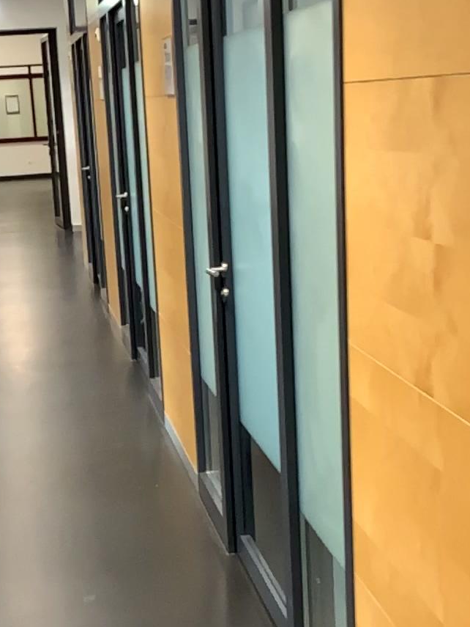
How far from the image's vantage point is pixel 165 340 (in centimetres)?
495

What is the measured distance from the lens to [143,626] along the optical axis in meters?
3.47

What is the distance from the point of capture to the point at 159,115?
4.52 metres

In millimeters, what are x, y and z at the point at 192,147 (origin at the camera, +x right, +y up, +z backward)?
(-161, 617, -4404)

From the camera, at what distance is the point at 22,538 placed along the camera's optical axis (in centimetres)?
422

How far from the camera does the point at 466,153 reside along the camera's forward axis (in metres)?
1.67

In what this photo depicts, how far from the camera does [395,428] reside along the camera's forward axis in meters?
2.06

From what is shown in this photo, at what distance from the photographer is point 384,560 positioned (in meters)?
2.18

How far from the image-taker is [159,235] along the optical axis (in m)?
4.74

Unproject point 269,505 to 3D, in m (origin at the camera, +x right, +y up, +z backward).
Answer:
(0.11, -0.61, -3.69)

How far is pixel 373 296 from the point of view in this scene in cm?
213

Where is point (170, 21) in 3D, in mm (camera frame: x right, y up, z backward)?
(-240, 1070, -4343)
